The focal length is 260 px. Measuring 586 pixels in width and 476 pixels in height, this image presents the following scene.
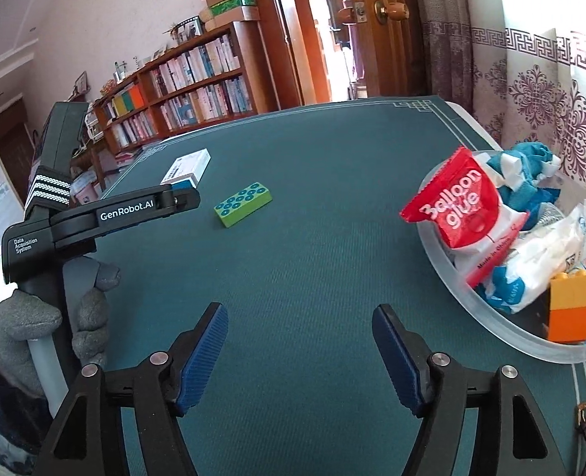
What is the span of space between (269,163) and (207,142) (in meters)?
0.231

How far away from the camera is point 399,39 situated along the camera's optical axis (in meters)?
0.536

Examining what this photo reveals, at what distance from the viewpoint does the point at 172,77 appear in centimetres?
124.1

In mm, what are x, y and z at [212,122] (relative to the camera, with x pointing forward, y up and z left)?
(1355, 678, 472)

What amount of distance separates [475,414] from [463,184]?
136 millimetres

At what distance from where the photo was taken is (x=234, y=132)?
1.618 feet

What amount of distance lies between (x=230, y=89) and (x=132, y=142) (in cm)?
109.8

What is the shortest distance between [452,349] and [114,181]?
28.01 inches

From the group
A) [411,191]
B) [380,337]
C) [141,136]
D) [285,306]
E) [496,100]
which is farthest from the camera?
[141,136]

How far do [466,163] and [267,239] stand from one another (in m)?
0.179

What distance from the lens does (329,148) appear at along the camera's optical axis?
1.125 feet

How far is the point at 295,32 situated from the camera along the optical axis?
110.7 cm

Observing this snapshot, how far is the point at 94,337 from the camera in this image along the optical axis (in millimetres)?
131

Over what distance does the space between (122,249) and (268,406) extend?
0.283 m

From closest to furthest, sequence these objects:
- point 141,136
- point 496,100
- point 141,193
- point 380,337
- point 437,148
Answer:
point 380,337 → point 141,193 → point 437,148 → point 496,100 → point 141,136

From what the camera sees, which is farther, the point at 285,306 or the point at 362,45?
the point at 362,45

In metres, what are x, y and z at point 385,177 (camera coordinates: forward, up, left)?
(0.268, 0.068, -0.103)

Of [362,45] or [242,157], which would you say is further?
[362,45]

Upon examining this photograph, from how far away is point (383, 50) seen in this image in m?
0.490

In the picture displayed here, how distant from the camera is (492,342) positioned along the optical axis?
0.118m

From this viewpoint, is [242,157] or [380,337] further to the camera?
[242,157]

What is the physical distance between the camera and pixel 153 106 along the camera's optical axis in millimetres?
1379

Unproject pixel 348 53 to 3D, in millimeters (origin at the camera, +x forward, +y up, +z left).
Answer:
(2299, 2067, -611)
